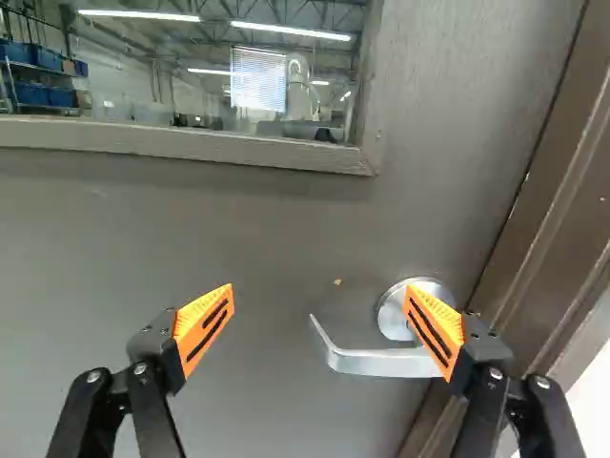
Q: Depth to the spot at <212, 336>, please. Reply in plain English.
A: From the lens, the spot at <212, 336> is about 15.6 centimetres away.
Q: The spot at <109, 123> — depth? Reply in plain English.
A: The scene depth at the spot at <109, 123> is 18.7 centimetres.
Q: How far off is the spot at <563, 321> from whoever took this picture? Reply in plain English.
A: The spot at <563, 321> sits 16.5 centimetres from the camera.
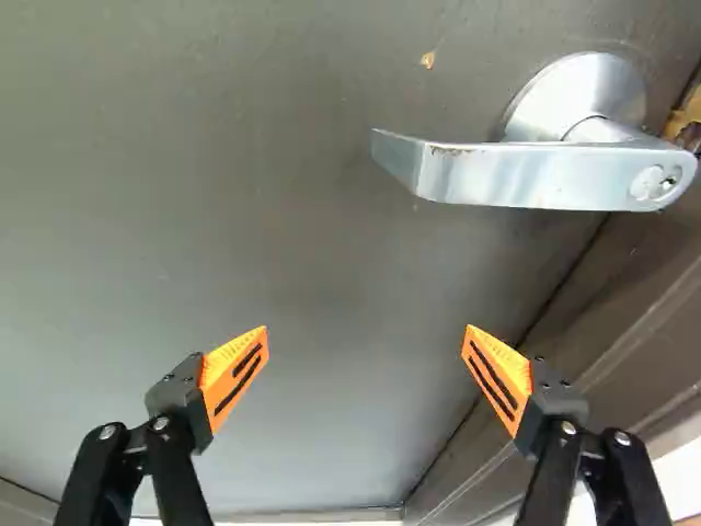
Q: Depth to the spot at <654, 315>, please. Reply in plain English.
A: From the lens, the spot at <654, 315> is about 16.5 centimetres away.
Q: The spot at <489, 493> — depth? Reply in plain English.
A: The scene depth at the spot at <489, 493> is 34.0 centimetres.
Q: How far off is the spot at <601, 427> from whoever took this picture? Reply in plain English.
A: The spot at <601, 427> sits 20.1 centimetres from the camera.
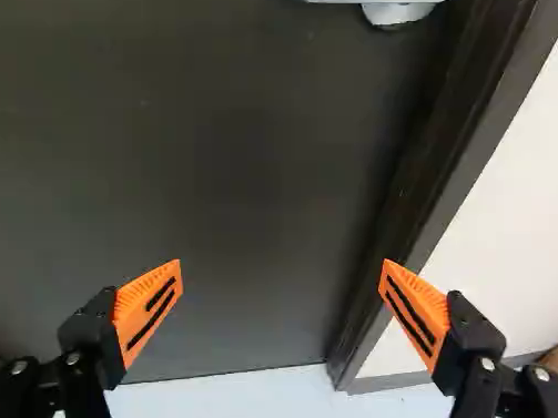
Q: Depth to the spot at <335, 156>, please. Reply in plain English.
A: From the lens, the spot at <335, 156> is about 37.0 centimetres away.
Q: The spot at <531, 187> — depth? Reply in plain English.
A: The scene depth at the spot at <531, 187> is 37.8 centimetres.
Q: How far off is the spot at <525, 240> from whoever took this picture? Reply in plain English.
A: The spot at <525, 240> sits 45.9 centimetres from the camera.
